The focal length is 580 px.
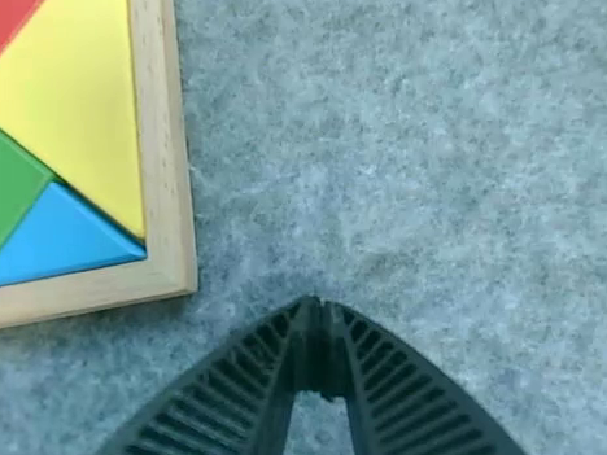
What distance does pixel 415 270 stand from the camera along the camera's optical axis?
143 millimetres

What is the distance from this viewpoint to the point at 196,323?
0.154 meters

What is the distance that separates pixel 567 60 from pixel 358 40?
55 millimetres

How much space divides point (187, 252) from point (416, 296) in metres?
0.058

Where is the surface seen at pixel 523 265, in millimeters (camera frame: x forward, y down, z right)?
(137, 9, 53)

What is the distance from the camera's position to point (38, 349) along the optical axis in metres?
0.163

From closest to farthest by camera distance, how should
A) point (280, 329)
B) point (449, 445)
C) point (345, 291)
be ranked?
1. point (449, 445)
2. point (280, 329)
3. point (345, 291)

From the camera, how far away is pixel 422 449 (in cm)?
8.7

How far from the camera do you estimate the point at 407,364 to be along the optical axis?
10.5cm

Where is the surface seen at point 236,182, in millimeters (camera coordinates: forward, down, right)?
(158, -12, -18)

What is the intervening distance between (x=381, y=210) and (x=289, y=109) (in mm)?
38

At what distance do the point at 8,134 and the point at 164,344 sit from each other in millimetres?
71

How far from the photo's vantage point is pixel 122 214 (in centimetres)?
15.3

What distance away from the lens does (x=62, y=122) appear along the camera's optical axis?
6.36 inches

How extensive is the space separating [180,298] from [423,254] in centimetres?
6.3

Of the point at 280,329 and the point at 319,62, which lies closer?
the point at 280,329

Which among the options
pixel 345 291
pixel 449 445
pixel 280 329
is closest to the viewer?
pixel 449 445

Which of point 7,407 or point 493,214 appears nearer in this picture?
point 493,214

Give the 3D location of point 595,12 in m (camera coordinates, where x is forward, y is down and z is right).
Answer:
(0.142, -0.055, 0.075)

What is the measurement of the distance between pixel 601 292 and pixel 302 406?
0.076 metres

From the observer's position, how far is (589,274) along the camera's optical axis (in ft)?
0.436

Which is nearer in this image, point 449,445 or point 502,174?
point 449,445

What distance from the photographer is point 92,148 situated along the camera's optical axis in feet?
0.519
